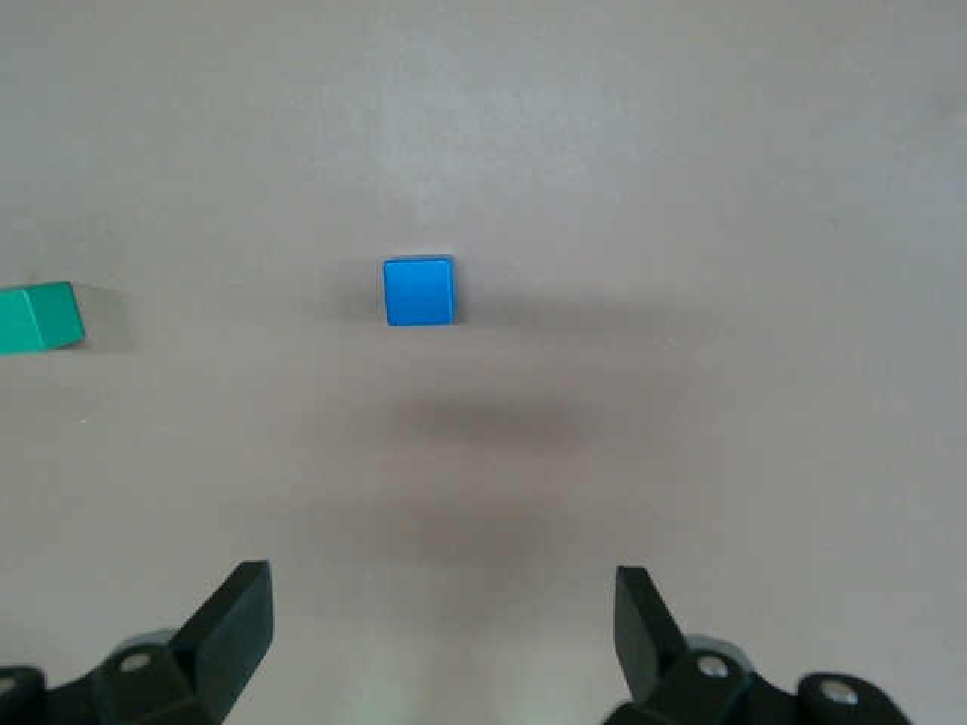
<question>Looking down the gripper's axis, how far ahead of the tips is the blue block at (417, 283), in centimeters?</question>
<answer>About 29.3 centimeters, forward only.</answer>
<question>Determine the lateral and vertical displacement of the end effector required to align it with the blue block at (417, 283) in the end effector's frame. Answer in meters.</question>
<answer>Shift 0.039 meters to the left and 0.089 meters up.</answer>
